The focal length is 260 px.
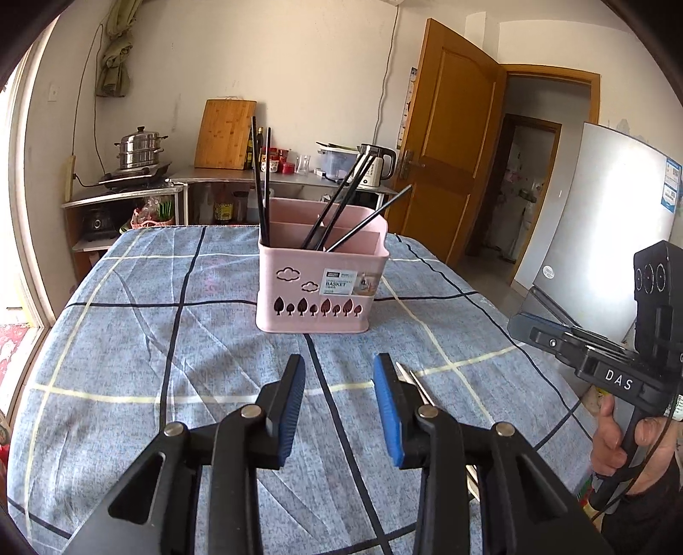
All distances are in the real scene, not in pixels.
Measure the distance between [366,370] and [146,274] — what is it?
377mm

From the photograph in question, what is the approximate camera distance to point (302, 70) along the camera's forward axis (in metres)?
1.167

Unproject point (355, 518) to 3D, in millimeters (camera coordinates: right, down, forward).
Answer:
(14, 171, 145)

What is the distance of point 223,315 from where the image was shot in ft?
1.032

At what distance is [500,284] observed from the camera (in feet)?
8.388

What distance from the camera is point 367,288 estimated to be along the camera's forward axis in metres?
0.312

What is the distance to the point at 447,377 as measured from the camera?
11.47 inches

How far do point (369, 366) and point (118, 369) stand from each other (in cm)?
28.6

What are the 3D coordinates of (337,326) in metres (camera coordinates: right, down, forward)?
(-0.001, 0.042, 0.333)

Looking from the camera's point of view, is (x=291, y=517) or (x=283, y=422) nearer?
(x=283, y=422)

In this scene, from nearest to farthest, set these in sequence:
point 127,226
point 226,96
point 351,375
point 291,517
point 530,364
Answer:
1. point 291,517
2. point 351,375
3. point 530,364
4. point 127,226
5. point 226,96

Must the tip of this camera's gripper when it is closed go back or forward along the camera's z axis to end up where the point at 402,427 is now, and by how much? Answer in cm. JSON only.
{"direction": "back", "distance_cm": 6.1}

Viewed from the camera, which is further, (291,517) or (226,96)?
(226,96)

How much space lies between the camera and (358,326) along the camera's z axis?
343 mm

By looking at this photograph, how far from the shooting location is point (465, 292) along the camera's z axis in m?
0.493

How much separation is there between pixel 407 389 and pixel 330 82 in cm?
180.3

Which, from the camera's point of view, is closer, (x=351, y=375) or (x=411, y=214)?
(x=351, y=375)

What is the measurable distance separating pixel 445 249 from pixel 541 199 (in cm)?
152.6

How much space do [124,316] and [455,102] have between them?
186.2cm

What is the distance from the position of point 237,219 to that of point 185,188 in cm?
49.8

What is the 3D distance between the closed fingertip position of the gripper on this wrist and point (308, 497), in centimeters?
12.6

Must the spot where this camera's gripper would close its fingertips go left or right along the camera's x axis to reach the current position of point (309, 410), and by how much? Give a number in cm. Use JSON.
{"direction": "left", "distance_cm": 2.6}

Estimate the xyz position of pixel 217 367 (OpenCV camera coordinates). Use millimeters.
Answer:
(-124, 76, 244)

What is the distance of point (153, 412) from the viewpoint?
17.9 centimetres

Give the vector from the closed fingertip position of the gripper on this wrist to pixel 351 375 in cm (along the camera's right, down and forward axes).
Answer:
(1.5, 5.4, 14.5)

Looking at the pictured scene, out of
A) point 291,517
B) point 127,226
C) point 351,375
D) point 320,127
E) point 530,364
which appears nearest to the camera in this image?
point 291,517

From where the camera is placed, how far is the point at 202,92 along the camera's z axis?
105.1 centimetres
